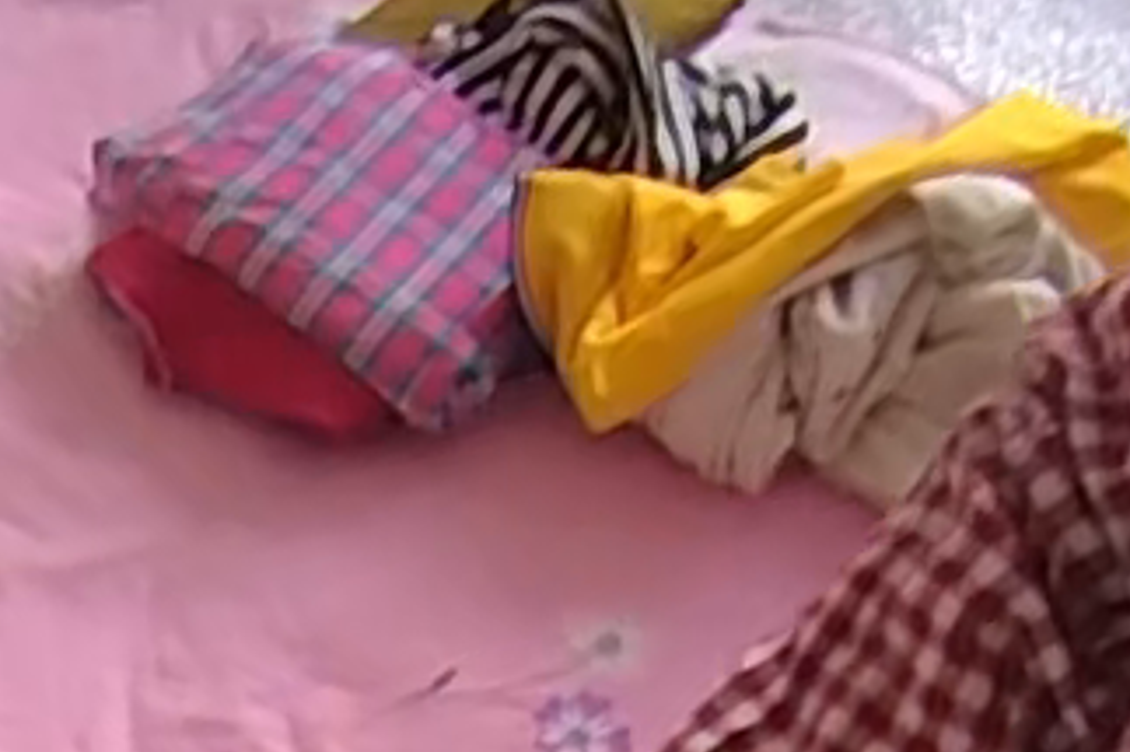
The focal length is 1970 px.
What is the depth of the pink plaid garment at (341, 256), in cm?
111.5
